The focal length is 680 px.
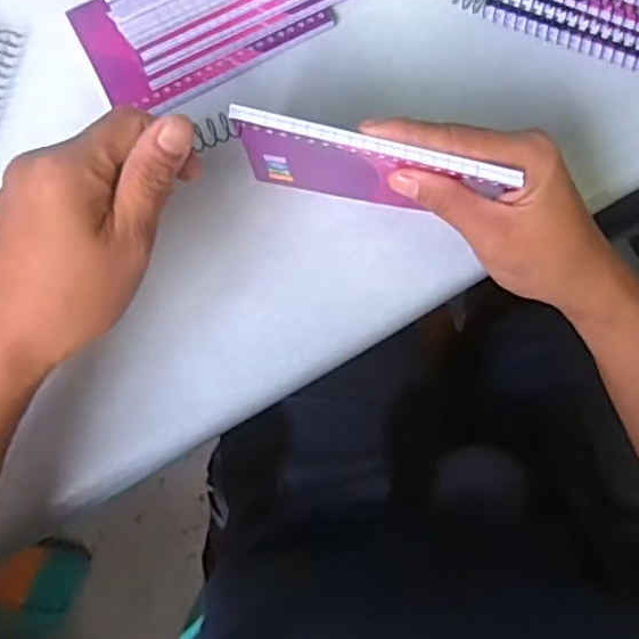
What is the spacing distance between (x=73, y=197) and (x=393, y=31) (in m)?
0.203

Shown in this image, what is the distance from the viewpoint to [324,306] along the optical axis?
14.23 inches

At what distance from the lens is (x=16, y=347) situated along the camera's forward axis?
0.918 feet

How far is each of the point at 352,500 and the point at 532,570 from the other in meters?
0.118

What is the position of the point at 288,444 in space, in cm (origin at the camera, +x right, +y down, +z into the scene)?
(-1.9, 8.0, 48.5)

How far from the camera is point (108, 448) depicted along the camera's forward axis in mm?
369

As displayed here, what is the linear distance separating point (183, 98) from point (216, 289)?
0.107 m

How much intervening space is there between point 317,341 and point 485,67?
6.95 inches

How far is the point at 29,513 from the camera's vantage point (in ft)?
1.205

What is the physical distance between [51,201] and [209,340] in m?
0.120

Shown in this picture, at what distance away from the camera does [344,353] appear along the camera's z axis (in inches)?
14.41

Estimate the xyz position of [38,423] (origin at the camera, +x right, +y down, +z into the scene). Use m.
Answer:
(-0.140, 0.048, 0.369)

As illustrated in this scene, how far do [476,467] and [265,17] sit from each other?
308 millimetres

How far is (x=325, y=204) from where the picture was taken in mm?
362

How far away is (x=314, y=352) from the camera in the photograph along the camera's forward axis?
364 millimetres

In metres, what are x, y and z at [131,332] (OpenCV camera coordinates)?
(-0.096, 0.003, 0.369)

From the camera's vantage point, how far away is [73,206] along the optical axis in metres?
0.267

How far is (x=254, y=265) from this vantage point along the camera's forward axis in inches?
14.31
